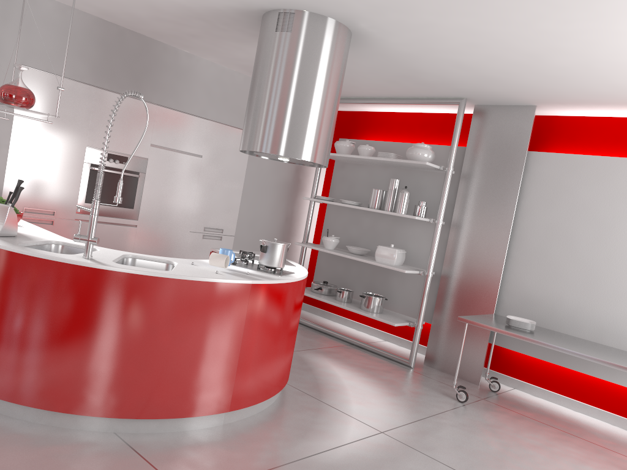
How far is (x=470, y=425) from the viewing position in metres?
3.94

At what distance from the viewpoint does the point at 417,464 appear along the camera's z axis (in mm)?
3141

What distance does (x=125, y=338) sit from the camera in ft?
9.17

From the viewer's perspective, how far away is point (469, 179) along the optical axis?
5236 mm

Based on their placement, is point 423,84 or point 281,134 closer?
point 281,134

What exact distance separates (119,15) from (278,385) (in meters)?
3.20

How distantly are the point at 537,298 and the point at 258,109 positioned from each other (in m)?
2.96

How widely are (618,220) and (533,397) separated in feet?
5.78

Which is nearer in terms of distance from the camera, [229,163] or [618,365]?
[618,365]

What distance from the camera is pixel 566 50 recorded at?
3388mm

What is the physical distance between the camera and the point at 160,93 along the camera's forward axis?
512 centimetres

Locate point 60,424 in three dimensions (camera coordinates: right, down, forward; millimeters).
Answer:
(-1314, 983, 2817)

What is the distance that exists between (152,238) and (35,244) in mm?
2235

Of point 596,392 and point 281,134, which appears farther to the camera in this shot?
point 596,392

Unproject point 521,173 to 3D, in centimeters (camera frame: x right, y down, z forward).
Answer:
(188, -56, 490)

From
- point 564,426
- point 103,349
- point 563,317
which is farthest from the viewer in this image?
point 563,317

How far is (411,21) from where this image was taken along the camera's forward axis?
3.38 m

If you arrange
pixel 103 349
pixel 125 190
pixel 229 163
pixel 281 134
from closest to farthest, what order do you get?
pixel 103 349, pixel 281 134, pixel 125 190, pixel 229 163

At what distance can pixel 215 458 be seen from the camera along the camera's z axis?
2.79 m

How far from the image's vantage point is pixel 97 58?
464 cm

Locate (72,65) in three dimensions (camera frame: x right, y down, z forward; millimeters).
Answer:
(-1999, -1405, 4505)

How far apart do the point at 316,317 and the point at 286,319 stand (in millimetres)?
3237

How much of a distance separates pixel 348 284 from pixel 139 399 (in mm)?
3612
